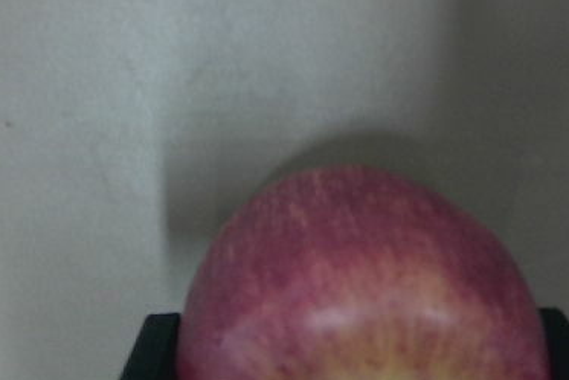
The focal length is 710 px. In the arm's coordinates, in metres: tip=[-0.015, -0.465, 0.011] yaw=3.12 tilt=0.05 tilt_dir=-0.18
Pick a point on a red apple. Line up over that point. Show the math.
Red apple: at (357, 315)
Where the gripper would land: (349, 307)
Gap right in the image ≈ 0.001 m
Gap up in the image ≈ 0.024 m
Image right, in the arm's axes = (cos(yaw), sin(yaw)) = (cos(3.12), sin(3.12)) = (-1.000, 0.022)
Image up, in the arm's axes = (-sin(yaw), cos(yaw)) = (-0.022, -1.000)
Move = gap right * image right + gap up * image up = 0.001 * (-1.000, 0.022) + 0.024 * (-0.022, -1.000) = (-0.002, -0.024) m
Goal = tip + move = (-0.015, -0.465) + (-0.002, -0.024) = (-0.017, -0.489) m
Distance to move = sqrt((-0.002)^2 + (-0.024)^2) = 0.024 m
Lined up already (within 0.02 m)? 0.024 >= 0.02, so no
